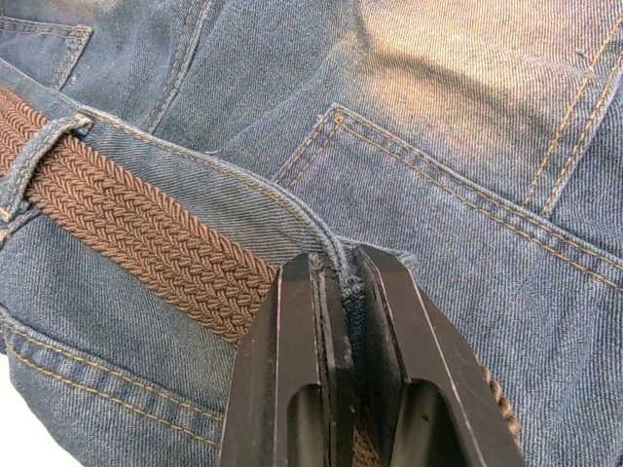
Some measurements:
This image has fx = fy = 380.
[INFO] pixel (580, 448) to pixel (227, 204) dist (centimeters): 11
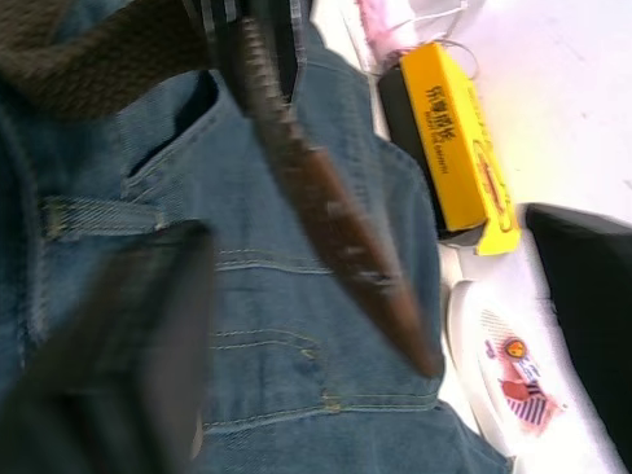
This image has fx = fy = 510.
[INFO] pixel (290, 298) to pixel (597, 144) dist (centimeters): 45
